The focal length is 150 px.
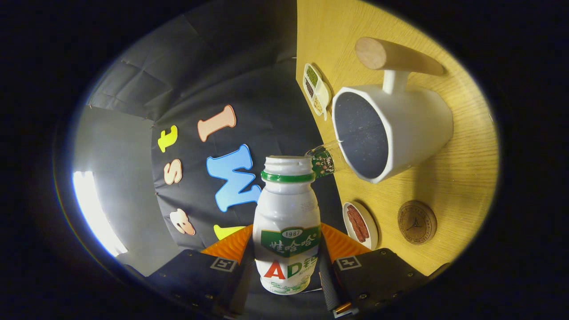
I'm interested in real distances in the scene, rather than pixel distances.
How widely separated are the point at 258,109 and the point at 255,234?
0.802 metres

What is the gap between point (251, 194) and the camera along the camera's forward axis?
722mm

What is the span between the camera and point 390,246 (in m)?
0.246

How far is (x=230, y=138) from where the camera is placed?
76.8 centimetres

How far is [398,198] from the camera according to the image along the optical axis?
0.211 meters

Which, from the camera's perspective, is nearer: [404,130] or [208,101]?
[404,130]

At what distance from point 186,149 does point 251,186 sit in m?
0.557

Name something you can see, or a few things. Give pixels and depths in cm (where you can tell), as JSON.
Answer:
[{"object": "small white dish", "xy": [360, 224], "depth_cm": 38.1}, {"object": "small glass jar", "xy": [325, 161]}, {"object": "white bottle", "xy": [286, 214], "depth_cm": 9.5}, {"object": "wooden handle", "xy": [395, 55]}, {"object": "white cup", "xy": [400, 129], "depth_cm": 6.6}, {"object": "round brown coaster", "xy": [417, 222]}]

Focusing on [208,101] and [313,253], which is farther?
[208,101]

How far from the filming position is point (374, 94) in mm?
70

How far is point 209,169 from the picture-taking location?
2.514 ft

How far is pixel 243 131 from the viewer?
2.500 feet

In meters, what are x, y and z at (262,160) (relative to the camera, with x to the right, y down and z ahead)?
(-0.135, -0.033, 0.737)

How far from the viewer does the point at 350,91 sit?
86 millimetres

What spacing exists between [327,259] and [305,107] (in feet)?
2.598

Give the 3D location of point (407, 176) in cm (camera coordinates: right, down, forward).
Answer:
(18.8, 2.0, 17.5)

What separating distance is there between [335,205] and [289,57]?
1119 millimetres

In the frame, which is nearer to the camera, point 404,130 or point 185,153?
point 404,130
